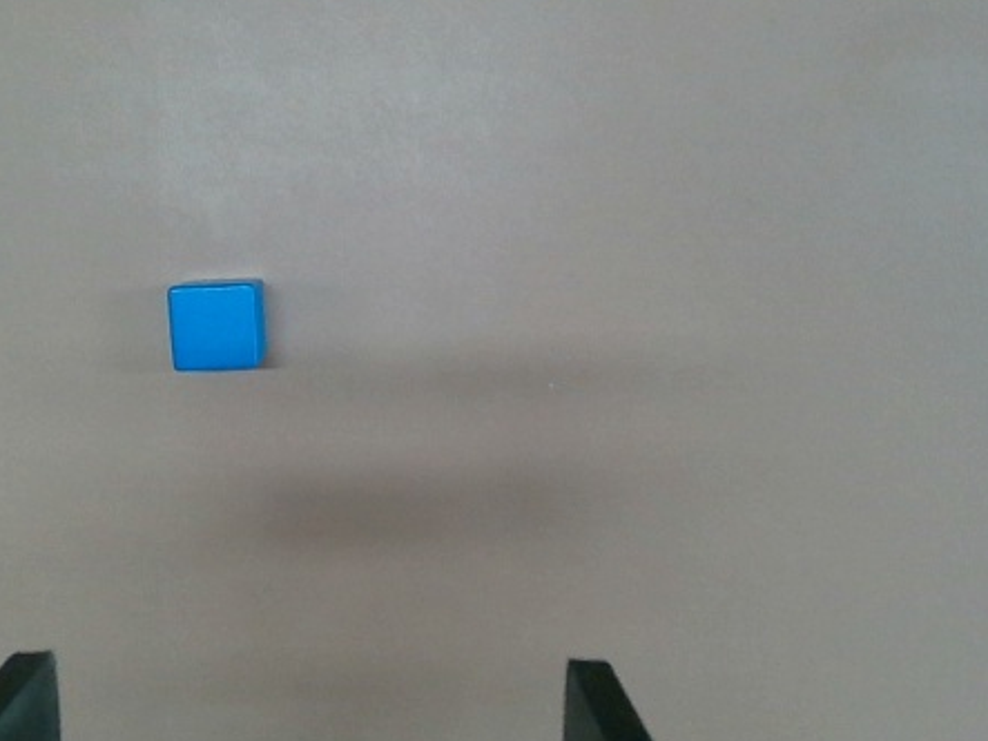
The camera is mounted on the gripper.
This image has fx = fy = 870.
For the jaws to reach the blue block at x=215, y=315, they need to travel 78 millimetres left, 48 millimetres up and 342 millimetres forward.
